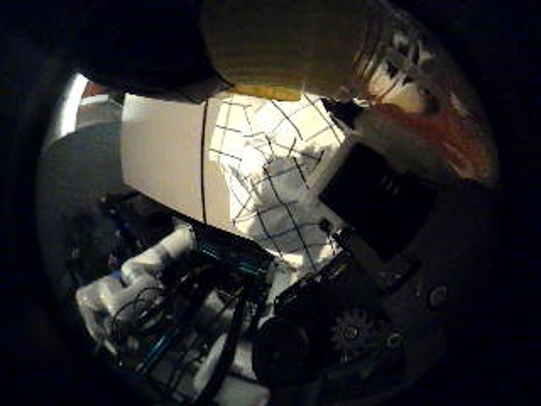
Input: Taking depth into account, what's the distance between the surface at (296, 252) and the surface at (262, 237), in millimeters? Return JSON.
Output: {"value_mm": 86}
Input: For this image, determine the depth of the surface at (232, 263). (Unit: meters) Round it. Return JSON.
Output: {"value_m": 0.49}
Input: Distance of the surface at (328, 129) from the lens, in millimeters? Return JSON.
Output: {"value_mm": 198}
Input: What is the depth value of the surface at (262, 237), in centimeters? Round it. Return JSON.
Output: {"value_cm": 26}
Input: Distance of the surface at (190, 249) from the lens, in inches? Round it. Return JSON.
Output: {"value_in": 19}
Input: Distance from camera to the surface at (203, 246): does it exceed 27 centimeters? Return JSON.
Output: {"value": true}
